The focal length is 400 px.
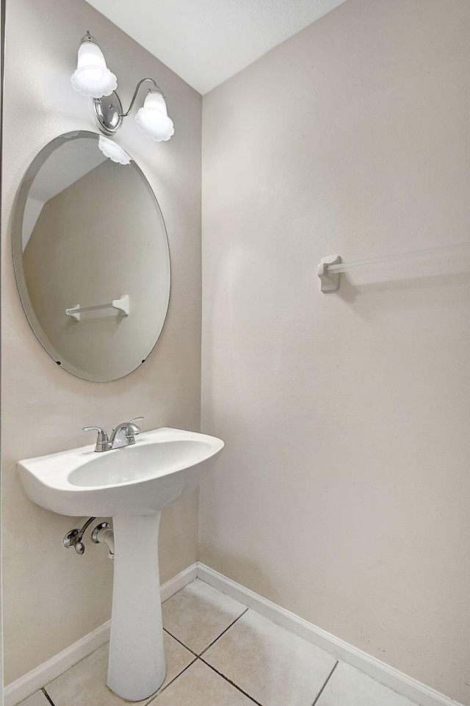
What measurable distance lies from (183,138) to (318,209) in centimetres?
73

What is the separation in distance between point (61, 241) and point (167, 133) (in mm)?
596

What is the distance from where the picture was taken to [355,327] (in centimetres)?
136

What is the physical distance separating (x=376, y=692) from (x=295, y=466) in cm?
73

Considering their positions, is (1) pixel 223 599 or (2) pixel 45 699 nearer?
(2) pixel 45 699

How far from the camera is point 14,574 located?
1208 mm

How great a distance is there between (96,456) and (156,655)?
2.17 ft

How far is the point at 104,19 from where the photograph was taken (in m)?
1.44

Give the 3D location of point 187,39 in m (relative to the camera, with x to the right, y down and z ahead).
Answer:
(-0.18, -1.20, 1.53)

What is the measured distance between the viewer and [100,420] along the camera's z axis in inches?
56.4

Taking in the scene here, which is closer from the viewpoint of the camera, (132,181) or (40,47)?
(40,47)

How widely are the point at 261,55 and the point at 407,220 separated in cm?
95

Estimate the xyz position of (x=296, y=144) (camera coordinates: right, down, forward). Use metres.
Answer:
(0.23, -0.78, 1.50)

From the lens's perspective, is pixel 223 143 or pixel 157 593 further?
pixel 223 143

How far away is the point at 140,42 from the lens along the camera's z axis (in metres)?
1.55

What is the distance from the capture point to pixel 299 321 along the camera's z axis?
1501 mm

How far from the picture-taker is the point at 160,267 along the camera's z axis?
64.3 inches

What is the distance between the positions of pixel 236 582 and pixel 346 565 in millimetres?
554

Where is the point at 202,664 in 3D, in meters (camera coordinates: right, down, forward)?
(-0.11, 1.06, 1.37)

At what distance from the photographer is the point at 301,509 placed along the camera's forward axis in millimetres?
1500

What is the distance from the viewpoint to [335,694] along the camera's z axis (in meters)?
1.26
